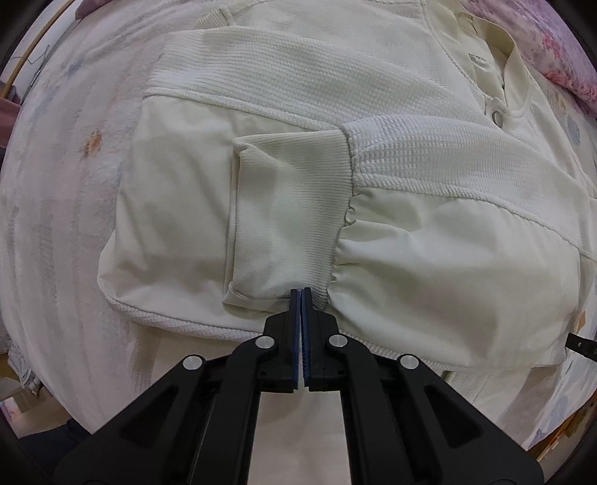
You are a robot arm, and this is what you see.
### From where this photo was taken, how far away is the surface at (335, 432) (cm)?
12.9

### Would you say the surface at (187, 209) lies more than 30 centimetres from where the camera is? Yes or no?
no

### Depth of the surface at (257, 66) from the viewer (cm)?
11.7

